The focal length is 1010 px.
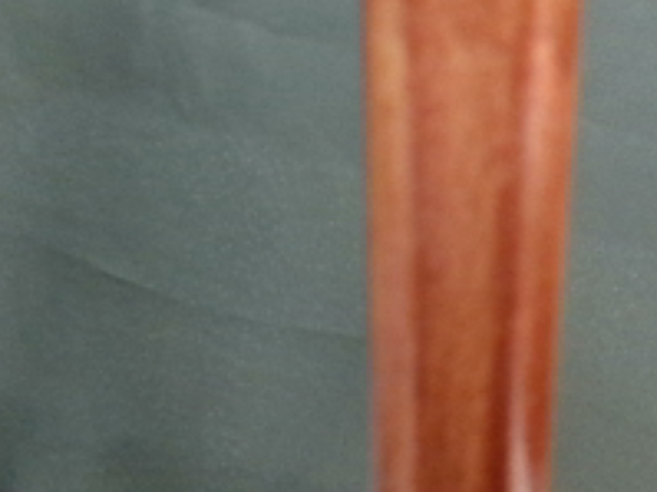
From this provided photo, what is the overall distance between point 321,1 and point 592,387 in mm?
220

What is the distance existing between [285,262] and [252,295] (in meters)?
0.02

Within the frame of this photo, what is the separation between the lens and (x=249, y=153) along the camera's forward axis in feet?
1.47

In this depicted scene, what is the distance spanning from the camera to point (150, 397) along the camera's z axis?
19.66 inches

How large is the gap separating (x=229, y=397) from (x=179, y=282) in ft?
0.21

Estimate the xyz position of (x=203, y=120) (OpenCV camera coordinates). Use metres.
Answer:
(-0.056, -0.056, 0.446)

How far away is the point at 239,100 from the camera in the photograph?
1.447 ft

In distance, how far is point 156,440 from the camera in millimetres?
508

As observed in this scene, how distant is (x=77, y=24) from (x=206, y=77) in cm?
6.0

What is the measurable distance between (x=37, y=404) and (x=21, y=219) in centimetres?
9.7

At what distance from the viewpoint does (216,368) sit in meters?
0.49

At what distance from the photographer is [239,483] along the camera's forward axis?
0.51 m

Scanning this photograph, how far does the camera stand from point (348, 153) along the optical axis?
1.462 ft

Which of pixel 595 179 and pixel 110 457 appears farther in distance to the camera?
pixel 110 457

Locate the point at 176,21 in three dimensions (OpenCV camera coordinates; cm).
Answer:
(-6.5, -9.7, 43.2)

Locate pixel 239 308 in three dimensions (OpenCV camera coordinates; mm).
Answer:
(-42, 29, 476)

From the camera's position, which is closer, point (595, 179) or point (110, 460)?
point (595, 179)

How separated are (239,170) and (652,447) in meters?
0.24

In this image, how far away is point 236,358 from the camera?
1.594 feet

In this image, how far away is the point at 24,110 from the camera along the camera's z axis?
457 mm
